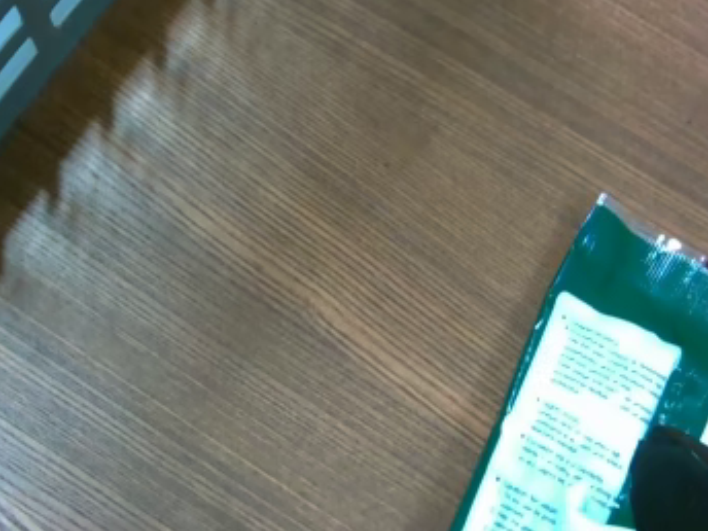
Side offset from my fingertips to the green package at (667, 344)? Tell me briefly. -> 15.0 centimetres to the right, roughly.
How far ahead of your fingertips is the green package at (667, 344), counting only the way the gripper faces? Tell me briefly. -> 14.7 centimetres from the fingertips.
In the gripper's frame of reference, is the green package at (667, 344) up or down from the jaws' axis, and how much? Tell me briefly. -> Move the gripper 8.5 centimetres down.
